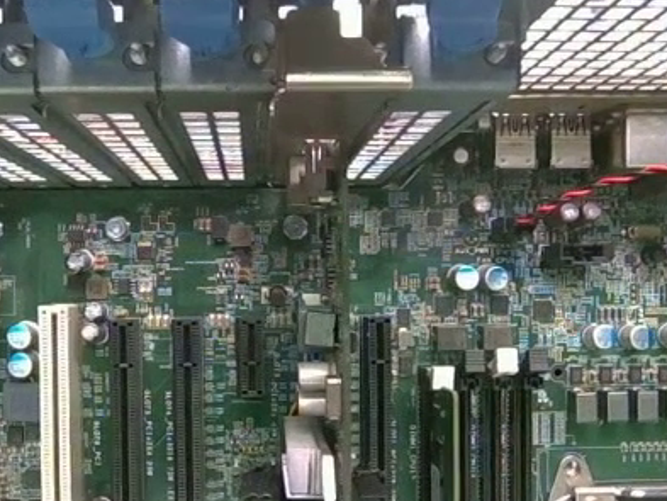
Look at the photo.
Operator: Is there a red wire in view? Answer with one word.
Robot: Yes
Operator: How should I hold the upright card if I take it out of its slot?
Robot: By its edges, with power off
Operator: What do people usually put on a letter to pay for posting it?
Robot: A postage stamp
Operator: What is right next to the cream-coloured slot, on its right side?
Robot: A long black expansion slot is next to it on the right.
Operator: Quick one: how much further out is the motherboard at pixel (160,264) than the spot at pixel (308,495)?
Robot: 0.086 metres
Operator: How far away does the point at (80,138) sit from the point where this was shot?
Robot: 0.144 metres
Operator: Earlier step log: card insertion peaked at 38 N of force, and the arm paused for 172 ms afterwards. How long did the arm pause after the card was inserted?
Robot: 172 ms
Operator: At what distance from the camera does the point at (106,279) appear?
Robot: 0.215 metres
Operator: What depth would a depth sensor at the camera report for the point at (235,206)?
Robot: 0.221 metres
